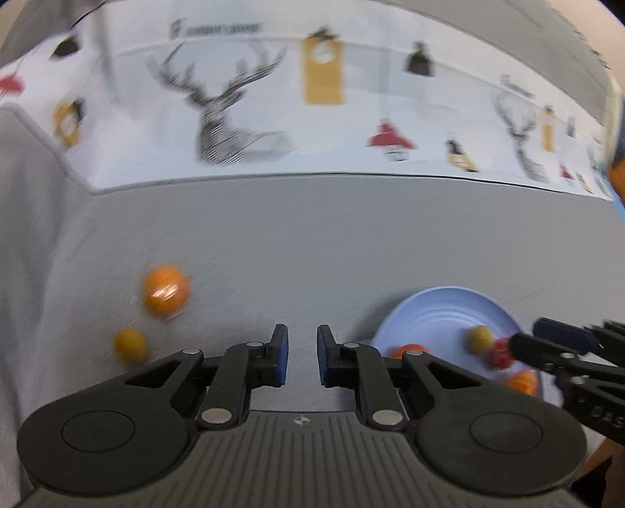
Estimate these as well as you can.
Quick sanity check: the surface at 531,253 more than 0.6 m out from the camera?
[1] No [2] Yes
[1]
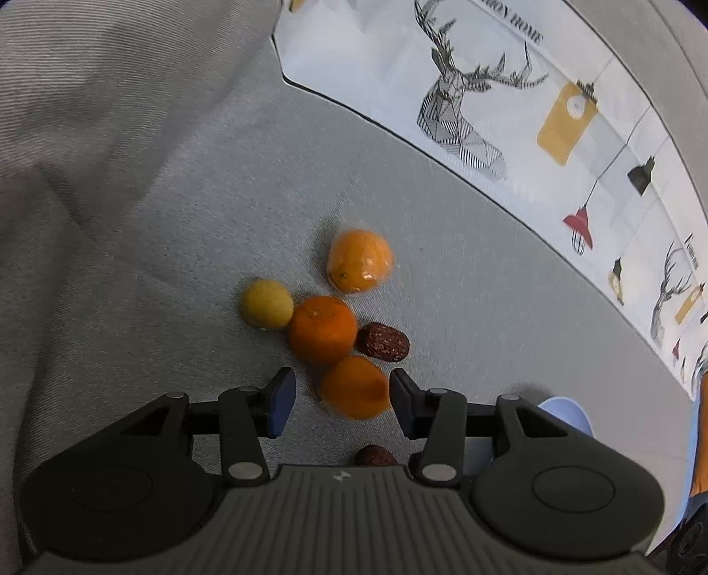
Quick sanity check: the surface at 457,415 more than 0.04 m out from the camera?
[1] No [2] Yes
[2]
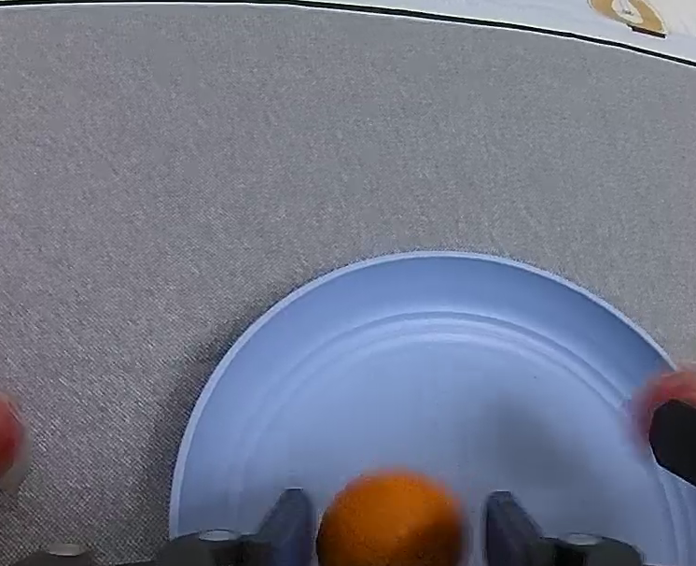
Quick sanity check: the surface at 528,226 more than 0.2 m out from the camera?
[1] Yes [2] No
[1]
